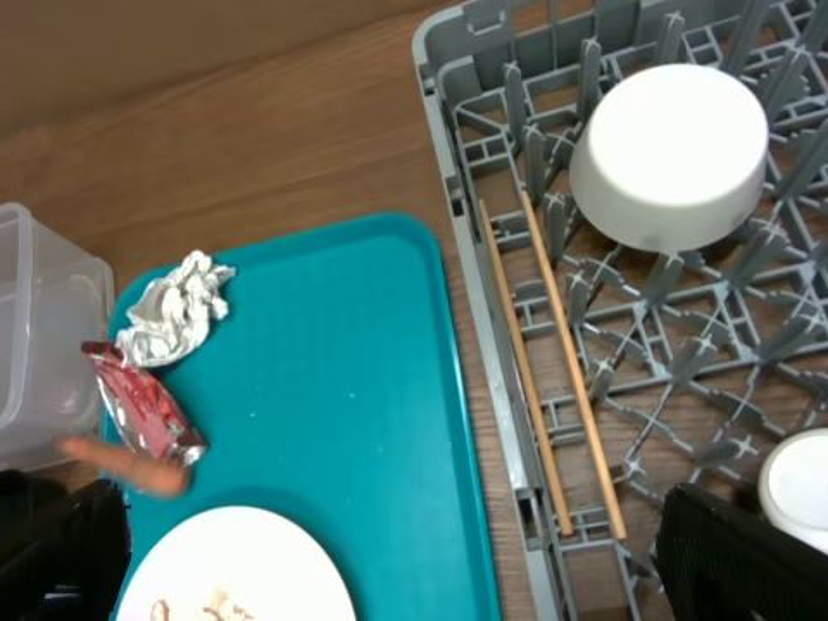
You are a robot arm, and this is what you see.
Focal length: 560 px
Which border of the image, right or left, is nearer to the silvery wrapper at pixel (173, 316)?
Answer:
left
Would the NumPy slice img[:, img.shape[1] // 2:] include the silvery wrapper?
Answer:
no
